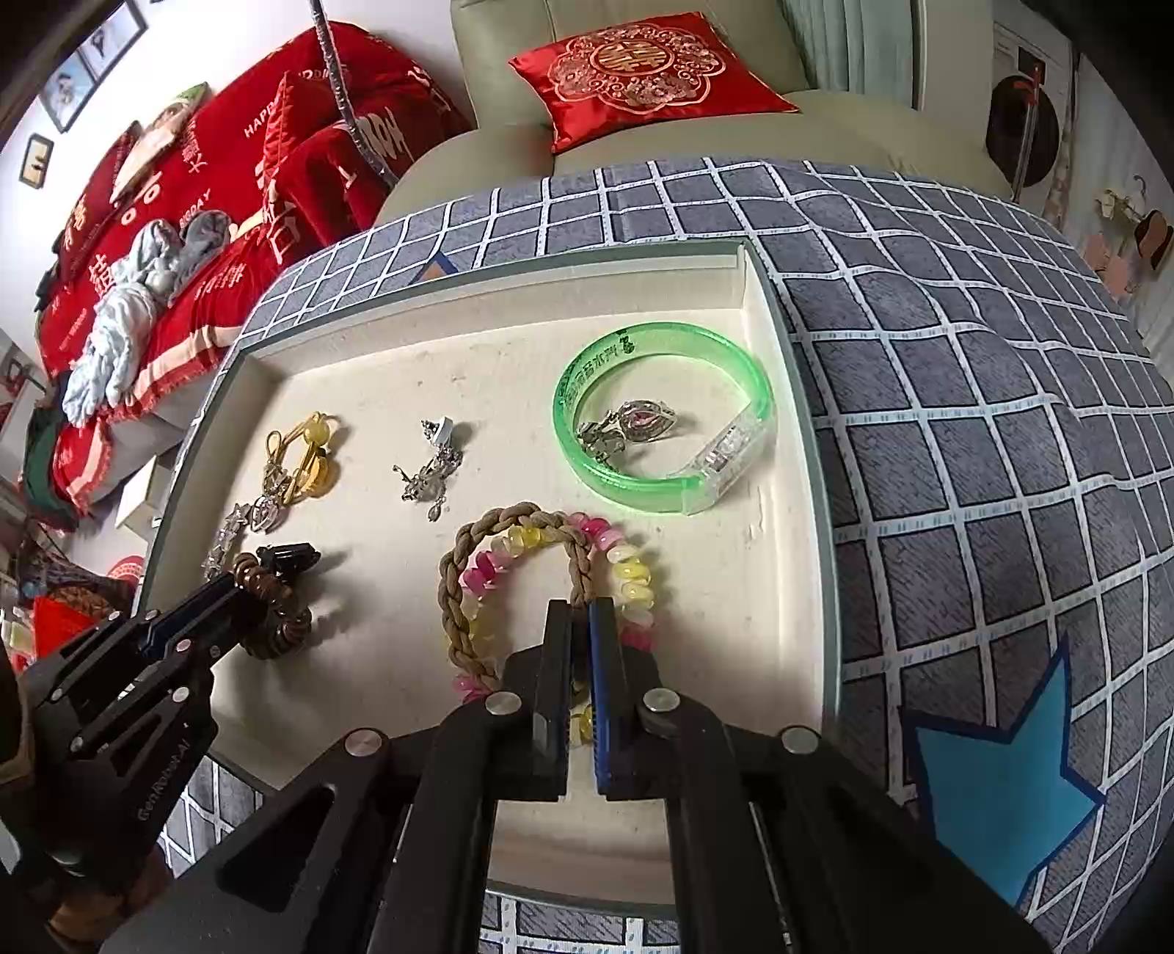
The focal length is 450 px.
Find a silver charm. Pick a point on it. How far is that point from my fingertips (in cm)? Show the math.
Where the fingertips would meet: at (578, 625), depth ≈ 12.9 cm
Silver charm: at (637, 422), depth ≈ 14.6 cm
Ahead = object depth - fingertip depth = 14.6 - 12.9 = 1.7 cm
Right of the fingertips ≈ 2.0 cm
Down from the fingertips ≈ -6.2 cm
Total distance = √(ahead² + right² + down²) = √(1.7² + 2.0² + (-6.2)²) = 6.7 cm
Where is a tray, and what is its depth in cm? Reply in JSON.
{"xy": [478, 349], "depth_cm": 19.5}
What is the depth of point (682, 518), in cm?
13.8
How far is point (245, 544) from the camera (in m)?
0.181
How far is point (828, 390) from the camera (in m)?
0.148
